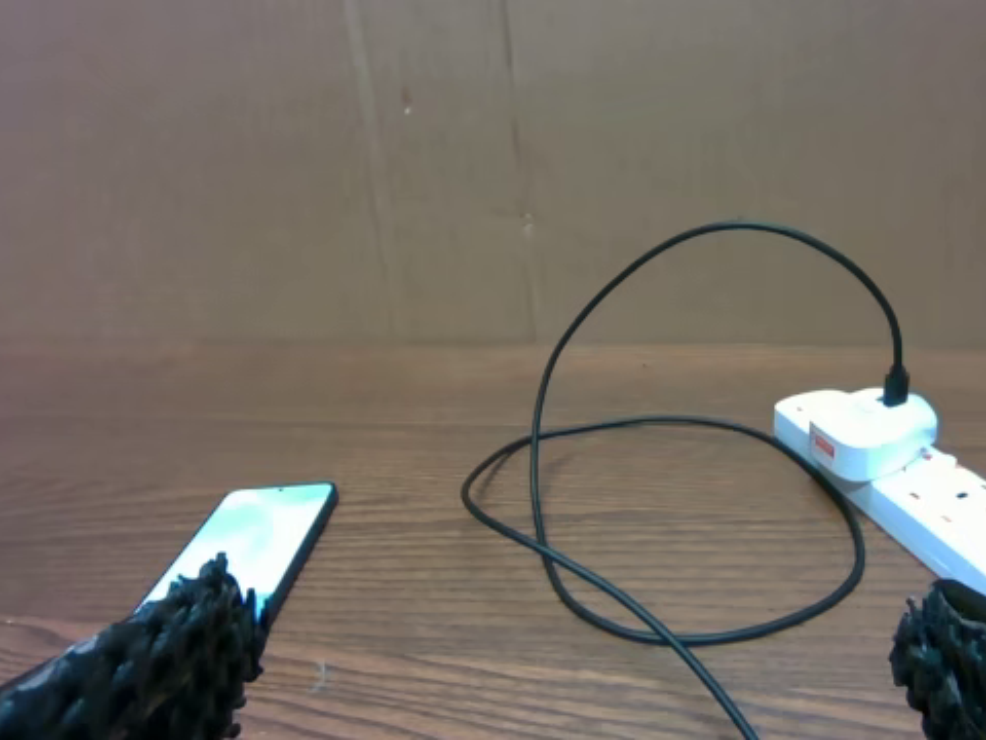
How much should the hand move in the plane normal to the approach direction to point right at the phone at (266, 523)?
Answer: 20.5 cm left, 18.5 cm down
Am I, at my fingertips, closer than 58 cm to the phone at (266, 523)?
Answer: yes
